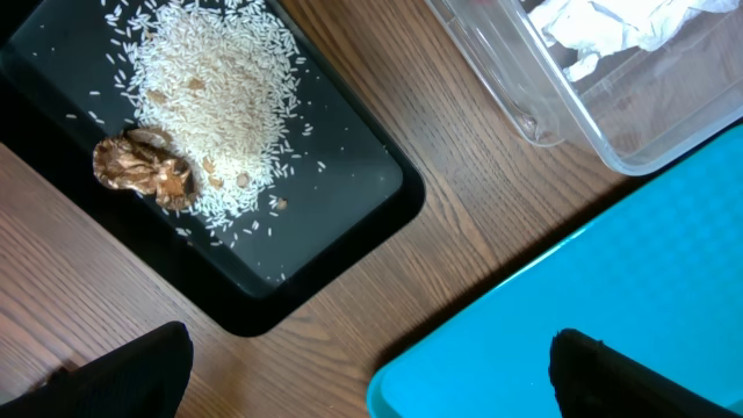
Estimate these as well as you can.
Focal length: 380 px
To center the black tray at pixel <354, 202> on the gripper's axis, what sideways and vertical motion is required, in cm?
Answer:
Left: 1.5cm; down: 5.2cm
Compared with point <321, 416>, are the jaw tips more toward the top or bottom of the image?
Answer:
Top
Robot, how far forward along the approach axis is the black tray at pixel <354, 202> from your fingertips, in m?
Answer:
0.197m
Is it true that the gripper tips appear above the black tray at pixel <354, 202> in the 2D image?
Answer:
No
